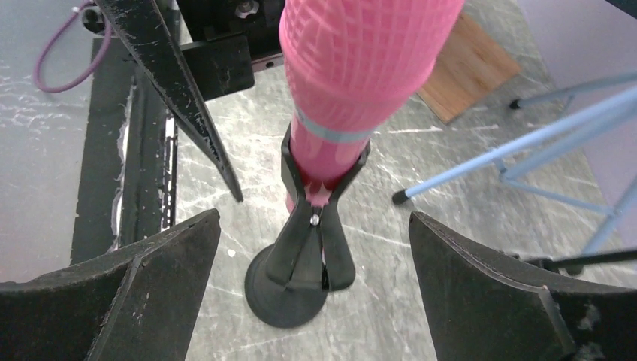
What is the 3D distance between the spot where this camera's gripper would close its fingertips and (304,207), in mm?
7

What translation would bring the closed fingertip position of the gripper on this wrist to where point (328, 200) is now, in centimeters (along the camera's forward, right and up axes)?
(0.6, 0.8, 0.9)

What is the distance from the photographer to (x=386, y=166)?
0.522 metres

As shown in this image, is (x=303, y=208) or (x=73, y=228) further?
(x=73, y=228)

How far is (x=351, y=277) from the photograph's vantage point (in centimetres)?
14.2

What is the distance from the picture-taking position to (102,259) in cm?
9.0

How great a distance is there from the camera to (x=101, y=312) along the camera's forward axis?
72 millimetres

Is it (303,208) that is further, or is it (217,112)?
(217,112)

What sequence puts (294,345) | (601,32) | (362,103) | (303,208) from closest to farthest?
(362,103) → (303,208) → (294,345) → (601,32)

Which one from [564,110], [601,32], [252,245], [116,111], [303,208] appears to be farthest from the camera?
[564,110]

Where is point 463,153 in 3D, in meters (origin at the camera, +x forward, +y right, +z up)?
(0.554, 0.238, 0.043)

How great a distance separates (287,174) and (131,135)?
0.413 metres

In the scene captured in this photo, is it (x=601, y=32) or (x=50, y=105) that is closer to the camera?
(x=50, y=105)

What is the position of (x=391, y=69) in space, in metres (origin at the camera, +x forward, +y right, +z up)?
(0.081, 0.017, 0.027)

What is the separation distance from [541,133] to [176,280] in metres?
0.384

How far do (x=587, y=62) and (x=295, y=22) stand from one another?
2.368 feet

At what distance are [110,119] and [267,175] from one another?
0.805ft

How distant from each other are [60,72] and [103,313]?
0.578m

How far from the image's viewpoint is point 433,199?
51.4 cm

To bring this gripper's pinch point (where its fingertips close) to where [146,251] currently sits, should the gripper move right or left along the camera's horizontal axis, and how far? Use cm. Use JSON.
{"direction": "left", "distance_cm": 4.6}

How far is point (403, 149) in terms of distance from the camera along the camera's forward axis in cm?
53.9

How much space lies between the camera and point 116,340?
7.7 cm

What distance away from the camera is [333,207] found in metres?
0.153

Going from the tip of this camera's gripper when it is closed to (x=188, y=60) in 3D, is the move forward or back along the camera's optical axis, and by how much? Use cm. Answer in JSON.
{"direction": "forward", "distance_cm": 3.9}

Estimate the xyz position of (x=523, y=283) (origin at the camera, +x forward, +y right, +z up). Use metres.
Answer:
(0.068, 0.042, -0.022)

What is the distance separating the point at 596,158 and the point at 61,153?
866 mm

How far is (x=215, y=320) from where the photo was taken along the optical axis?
407mm
